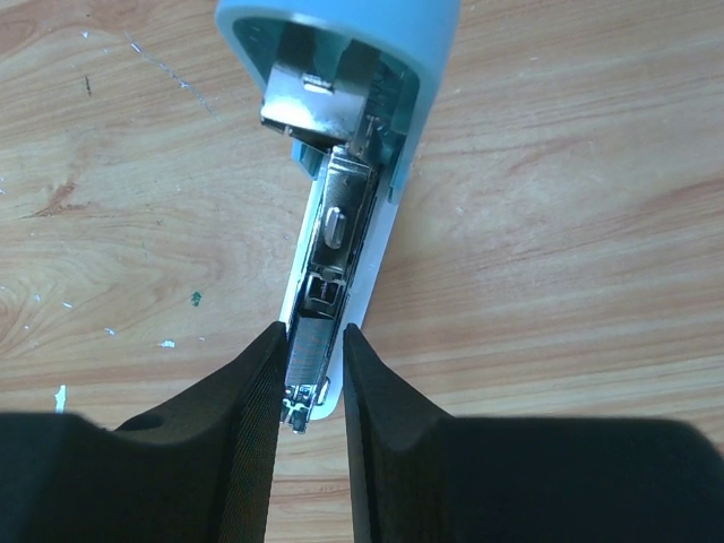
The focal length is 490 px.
Compute the norm of the vector from pixel <110, 413> to pixel <700, 173>. (in centimeters) Leave out the unit.
24.3
Looking at this photo, is pixel <453, 196> farther from the camera than pixel <76, 301>? Answer yes or no.
no
Which is farther away in this picture, pixel <110, 413> or pixel <700, 173>?
pixel <110, 413>
So how far away from us is pixel <132, 266> in this picture? (in centimeters) Leave out the unit.
18.8
